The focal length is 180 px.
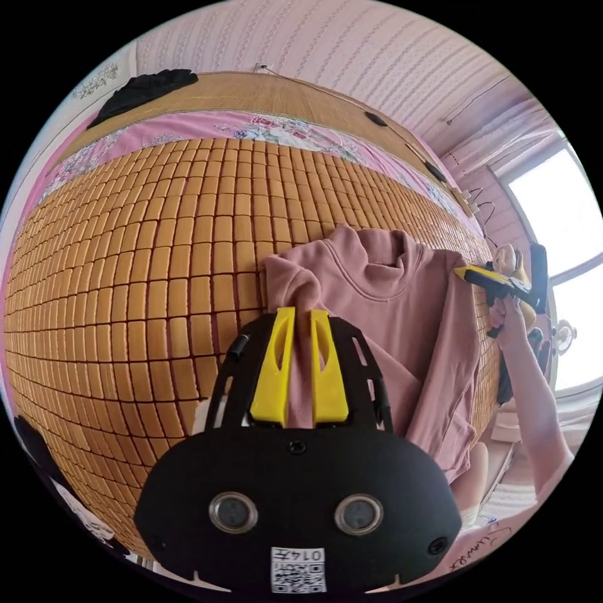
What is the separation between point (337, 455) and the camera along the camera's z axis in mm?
42

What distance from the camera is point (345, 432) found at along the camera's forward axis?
0.049 metres

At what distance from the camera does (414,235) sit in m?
0.299

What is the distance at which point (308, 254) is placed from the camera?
18.1cm

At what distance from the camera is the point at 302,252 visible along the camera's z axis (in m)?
0.179
